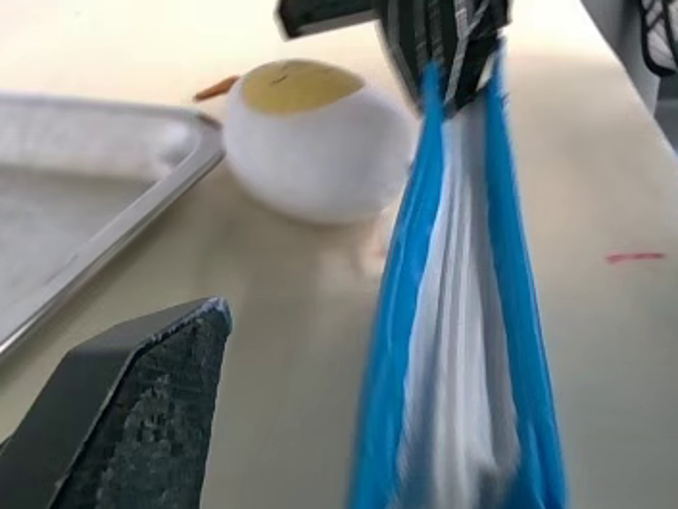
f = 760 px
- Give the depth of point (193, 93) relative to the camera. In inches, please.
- Around 15.9 inches
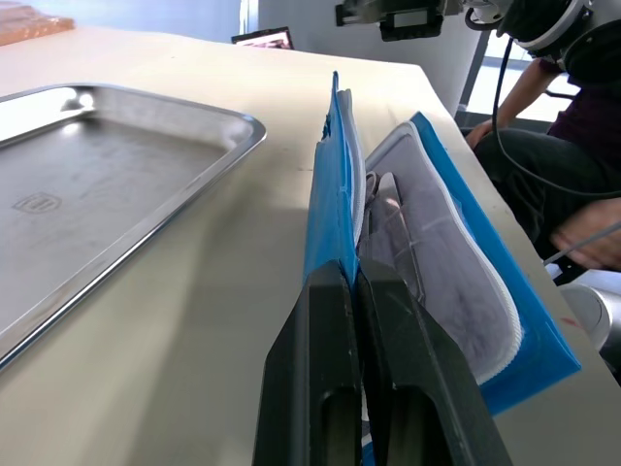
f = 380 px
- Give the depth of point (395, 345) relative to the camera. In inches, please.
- Around 2.5 inches
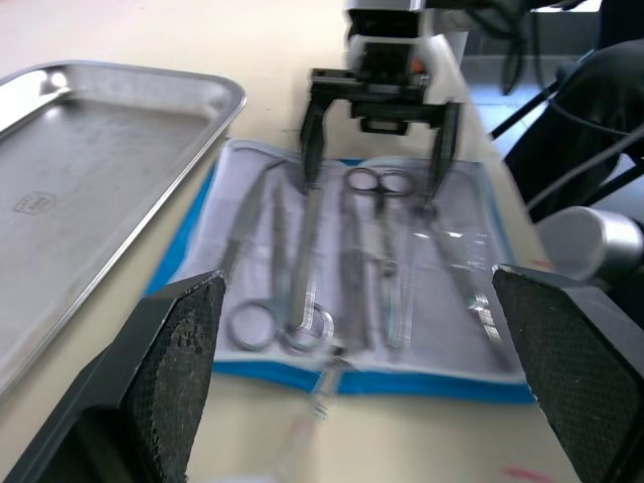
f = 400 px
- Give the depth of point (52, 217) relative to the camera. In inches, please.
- Around 9.7 inches
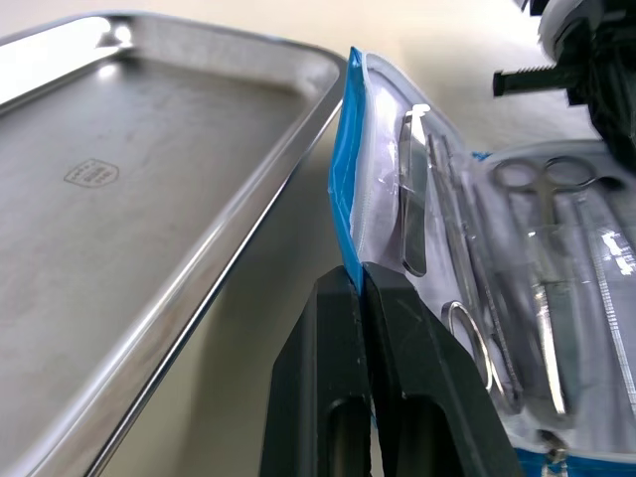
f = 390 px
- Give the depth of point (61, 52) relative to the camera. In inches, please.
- Around 9.9 inches
